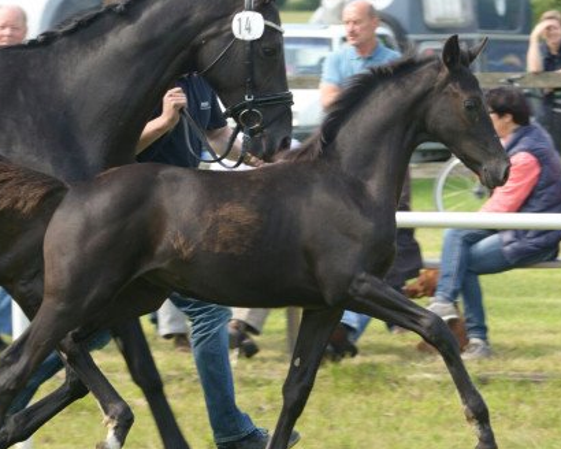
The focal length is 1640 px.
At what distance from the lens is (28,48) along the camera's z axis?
6297mm

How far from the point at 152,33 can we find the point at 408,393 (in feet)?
9.04

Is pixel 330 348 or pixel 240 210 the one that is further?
pixel 330 348

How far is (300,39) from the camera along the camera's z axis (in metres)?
19.5

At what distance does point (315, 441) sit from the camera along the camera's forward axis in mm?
7637

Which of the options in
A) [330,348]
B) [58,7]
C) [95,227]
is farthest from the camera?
[58,7]

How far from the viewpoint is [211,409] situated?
22.2ft

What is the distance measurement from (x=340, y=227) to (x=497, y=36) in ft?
55.2

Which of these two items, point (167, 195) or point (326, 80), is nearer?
point (167, 195)

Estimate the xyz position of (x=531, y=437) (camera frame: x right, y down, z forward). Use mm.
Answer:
(1182, 1002, 7688)

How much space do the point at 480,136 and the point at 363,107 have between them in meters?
0.46

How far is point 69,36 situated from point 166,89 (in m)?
0.43

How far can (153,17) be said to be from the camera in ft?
20.9

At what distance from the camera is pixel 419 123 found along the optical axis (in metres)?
6.24

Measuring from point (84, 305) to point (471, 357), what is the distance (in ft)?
11.6

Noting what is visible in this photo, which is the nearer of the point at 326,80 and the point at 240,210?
the point at 240,210

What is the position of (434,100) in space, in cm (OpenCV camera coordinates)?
(58, -47, 620)

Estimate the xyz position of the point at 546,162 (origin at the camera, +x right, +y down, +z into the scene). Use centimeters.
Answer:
(145, -34, 891)

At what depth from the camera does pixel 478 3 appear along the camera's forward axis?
2353 centimetres

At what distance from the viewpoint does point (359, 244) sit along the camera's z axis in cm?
595

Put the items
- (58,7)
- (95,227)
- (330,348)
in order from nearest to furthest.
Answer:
1. (95,227)
2. (330,348)
3. (58,7)

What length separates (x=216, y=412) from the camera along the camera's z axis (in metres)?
6.76

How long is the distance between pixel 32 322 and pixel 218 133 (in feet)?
4.74
